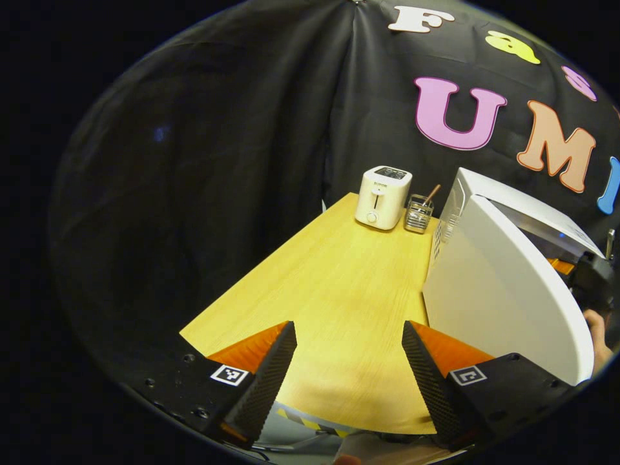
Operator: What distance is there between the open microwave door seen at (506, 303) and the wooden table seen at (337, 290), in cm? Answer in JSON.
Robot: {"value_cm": 28.8}
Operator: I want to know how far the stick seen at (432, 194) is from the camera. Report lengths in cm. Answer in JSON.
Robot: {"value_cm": 56.1}
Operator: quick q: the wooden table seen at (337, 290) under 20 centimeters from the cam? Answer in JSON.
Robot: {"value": false}
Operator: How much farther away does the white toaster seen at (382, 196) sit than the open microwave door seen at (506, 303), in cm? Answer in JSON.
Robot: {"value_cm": 38.3}
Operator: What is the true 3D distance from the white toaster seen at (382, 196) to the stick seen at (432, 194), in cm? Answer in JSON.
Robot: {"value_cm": 21.0}
